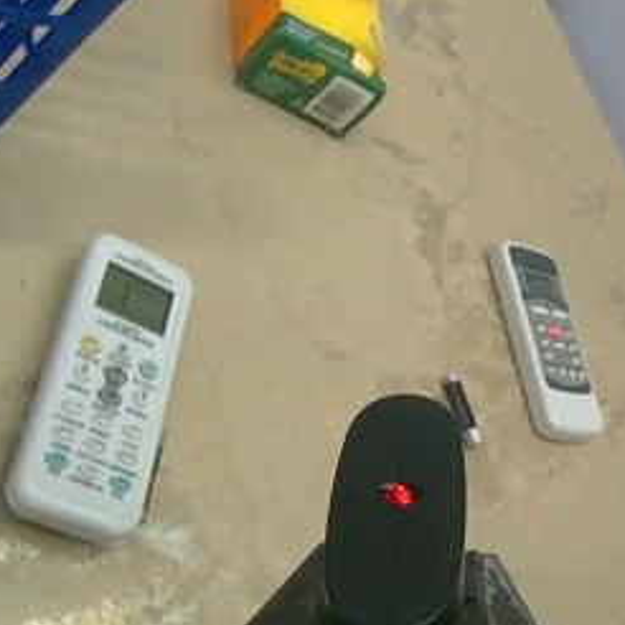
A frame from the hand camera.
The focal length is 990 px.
Prompt: Using pixel coordinates with the origin at the top-left corner, does the white screen remote at <87, 445> have a smaller x value than the remote control at <562, 402>? Answer in JSON.
Response: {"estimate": "yes"}

Prompt: In pixel coordinates, is x of the remote control at <562, 402> minus x of the white screen remote at <87, 445> positive or negative? Answer in JSON.
Response: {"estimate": "positive"}

Prompt: If a depth image from this camera shows near things brighter, would the remote control at <562, 402> appear brighter than the white screen remote at <87, 445>? Answer in JSON.
Response: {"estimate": "no"}

